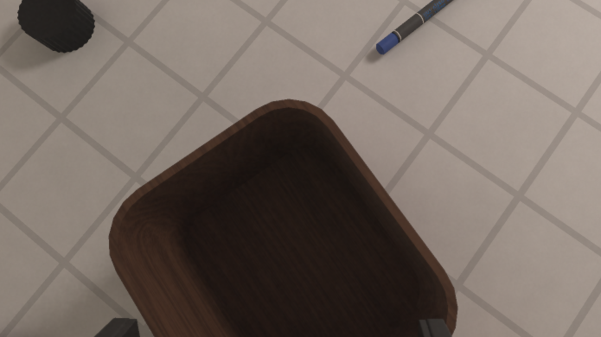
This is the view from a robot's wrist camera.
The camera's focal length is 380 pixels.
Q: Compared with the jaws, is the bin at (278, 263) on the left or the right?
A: Pretty sure it's left.
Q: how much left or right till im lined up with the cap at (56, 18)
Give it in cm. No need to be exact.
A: 14 centimeters to the left, roughly.
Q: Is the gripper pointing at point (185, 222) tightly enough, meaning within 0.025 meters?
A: no
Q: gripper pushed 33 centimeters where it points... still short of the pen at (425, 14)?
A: no
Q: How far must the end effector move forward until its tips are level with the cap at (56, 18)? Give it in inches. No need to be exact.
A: 5 inches.
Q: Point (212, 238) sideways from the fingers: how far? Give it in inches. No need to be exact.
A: Approximately 2 inches to the left.
